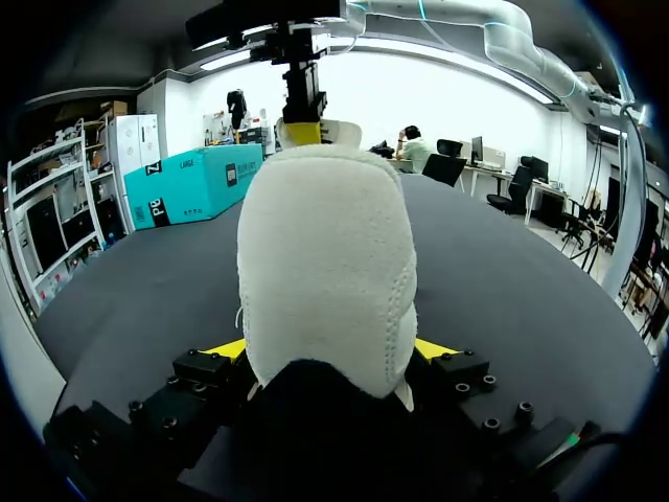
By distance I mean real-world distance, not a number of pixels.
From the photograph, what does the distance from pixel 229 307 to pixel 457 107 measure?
3.885 m

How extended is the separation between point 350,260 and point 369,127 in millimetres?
3265

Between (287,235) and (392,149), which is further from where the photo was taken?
(392,149)

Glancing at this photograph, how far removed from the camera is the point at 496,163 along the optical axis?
9.078ft

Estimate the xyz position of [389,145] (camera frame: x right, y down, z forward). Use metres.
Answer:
(0.806, -1.562, 2.771)

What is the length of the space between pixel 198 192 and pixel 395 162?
250.9cm

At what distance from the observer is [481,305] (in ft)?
0.537

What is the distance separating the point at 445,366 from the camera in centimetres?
6.5

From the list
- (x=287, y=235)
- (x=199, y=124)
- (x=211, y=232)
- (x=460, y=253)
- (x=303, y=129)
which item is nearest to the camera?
(x=287, y=235)

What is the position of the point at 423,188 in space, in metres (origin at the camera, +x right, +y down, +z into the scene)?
(0.290, -0.215, 0.635)

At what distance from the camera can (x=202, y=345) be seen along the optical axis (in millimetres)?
136

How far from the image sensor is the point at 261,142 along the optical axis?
2.508m

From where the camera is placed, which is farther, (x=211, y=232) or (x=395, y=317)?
(x=211, y=232)

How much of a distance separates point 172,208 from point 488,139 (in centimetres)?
416.6

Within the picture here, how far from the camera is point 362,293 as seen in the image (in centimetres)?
6.4

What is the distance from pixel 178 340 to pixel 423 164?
249.2cm

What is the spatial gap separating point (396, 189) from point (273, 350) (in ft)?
0.216

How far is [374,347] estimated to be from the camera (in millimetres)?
65

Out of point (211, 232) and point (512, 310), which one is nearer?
point (512, 310)

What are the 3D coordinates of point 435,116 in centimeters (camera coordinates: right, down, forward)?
(155.3, -210.8, 257.3)

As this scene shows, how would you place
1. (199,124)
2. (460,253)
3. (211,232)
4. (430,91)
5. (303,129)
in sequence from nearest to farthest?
(303,129), (460,253), (211,232), (430,91), (199,124)

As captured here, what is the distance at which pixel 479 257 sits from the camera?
0.791 ft

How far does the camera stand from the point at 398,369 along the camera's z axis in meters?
0.068
